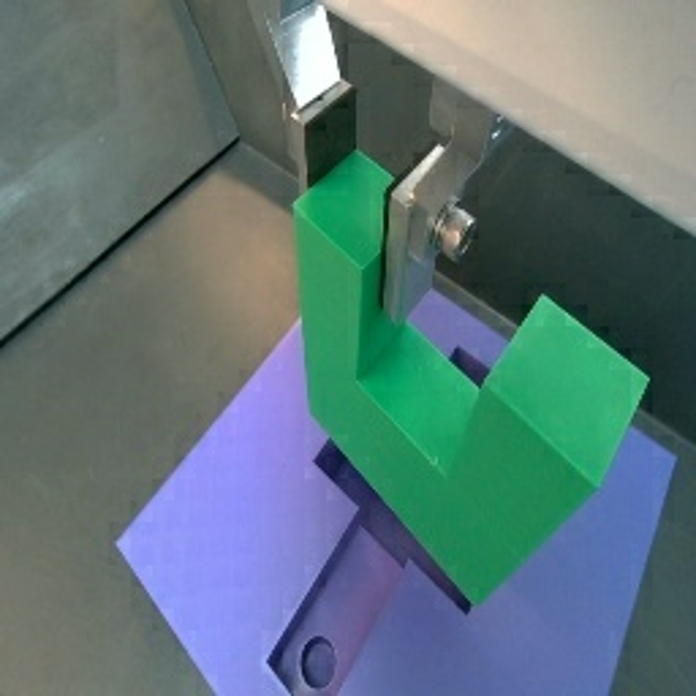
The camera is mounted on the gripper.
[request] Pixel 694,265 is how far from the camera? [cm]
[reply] 25.2 cm or so.
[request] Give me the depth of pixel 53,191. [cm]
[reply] About 39.6 cm from the camera.
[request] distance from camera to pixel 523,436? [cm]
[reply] The camera is 10.9 cm from pixel 523,436.
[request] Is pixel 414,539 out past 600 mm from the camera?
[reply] No.
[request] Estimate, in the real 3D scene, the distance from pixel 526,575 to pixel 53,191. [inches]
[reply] Straight line: 17.9 in.
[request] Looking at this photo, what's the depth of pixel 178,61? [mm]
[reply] I'd say 459 mm.
